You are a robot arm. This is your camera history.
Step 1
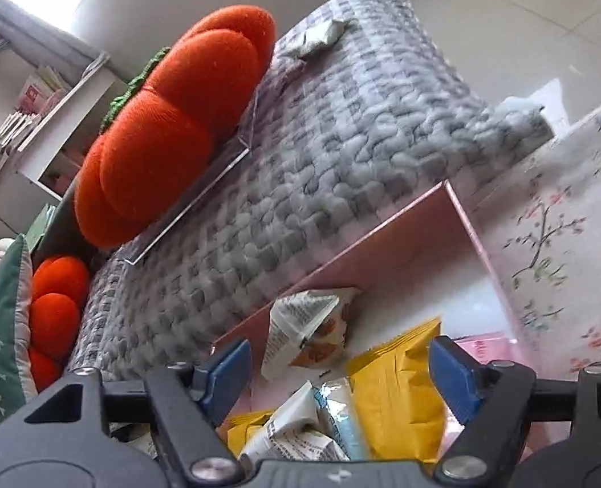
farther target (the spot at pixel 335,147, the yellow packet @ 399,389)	the spot at pixel 335,147
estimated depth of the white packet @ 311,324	280 millimetres
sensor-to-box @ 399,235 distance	285 millimetres
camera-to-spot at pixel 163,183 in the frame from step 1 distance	424 millimetres
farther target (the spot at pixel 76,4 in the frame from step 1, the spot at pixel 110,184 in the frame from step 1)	the spot at pixel 76,4 in the frame from step 1
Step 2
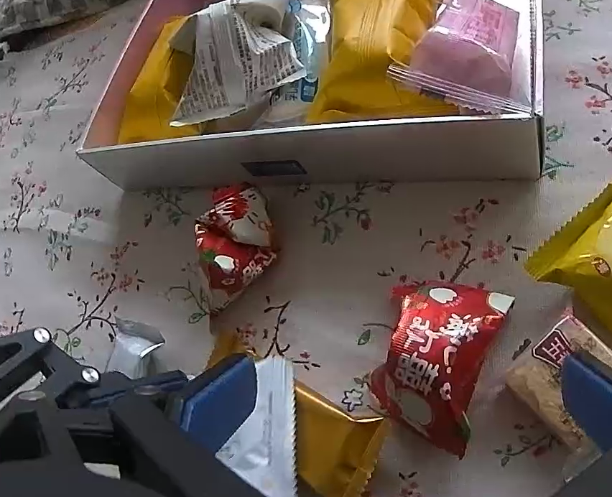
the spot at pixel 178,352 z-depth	262 millimetres
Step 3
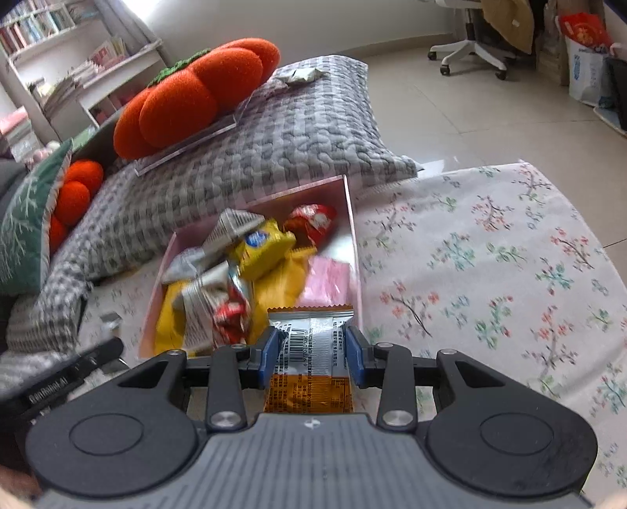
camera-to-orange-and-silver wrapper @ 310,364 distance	124 millimetres
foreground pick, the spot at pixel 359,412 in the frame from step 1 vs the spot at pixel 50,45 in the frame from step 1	the spot at pixel 359,412 in the frame from step 1
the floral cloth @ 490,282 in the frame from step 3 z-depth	233 millimetres
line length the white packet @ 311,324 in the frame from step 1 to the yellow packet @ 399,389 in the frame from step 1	86 millimetres
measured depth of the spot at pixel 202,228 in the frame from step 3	371 millimetres
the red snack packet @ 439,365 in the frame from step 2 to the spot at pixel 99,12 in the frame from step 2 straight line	447 millimetres
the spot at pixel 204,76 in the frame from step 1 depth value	404 millimetres
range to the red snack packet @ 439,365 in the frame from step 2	172 millimetres
